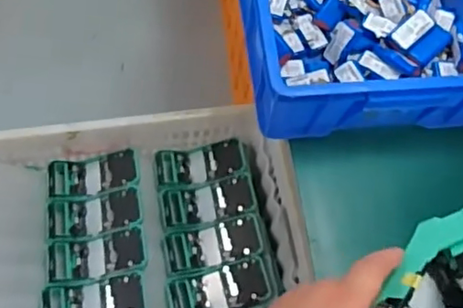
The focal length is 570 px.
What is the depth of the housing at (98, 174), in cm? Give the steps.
Opposite edges: (47, 183), (137, 168)
Actual size ≈ 17.0 cm
Size in the image = √((137 − 47)² + (183 − 168)²) = 91 px
Distance = focal length × actual size ÷ size in the image = 570 × 17.0 ÷ 91 = 106.5 cm
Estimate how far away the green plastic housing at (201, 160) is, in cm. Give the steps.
Opposite edges: (155, 172), (245, 157)
Actual size ≈ 17.5 cm
Size in the image = √((245 − 155)² + (172 − 157)²) = 91 px
Distance = focal length × actual size ÷ size in the image = 570 × 17.5 ÷ 91 = 109.6 cm
